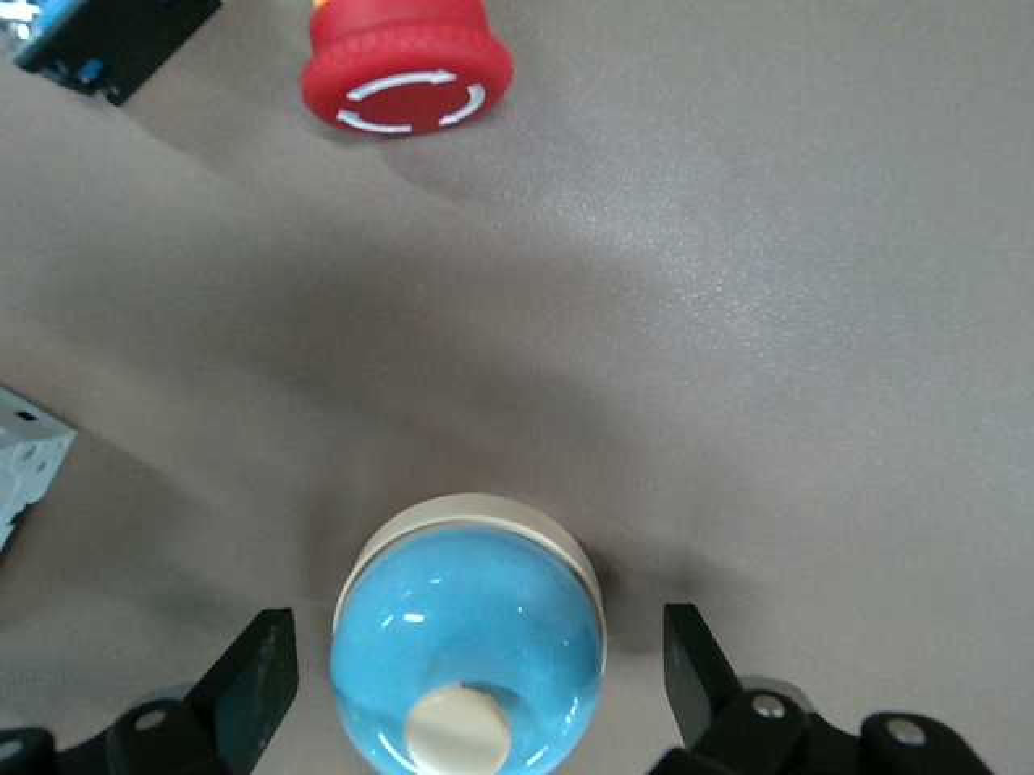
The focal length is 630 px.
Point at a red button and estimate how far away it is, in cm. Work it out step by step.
Position in the image: (396, 65)
Edge pixels: (306, 67), (512, 67)
Apparent span = 512 - 306 = 206 px
True span ≈ 3.5 cm
Depth = focal length × true span / apparent span = 630 × 3.5 / 206 = 10.7 cm
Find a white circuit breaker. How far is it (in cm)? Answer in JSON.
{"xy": [34, 439], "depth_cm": 13.3}
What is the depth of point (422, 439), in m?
0.145
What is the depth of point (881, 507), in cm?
14.7
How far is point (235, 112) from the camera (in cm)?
13.1
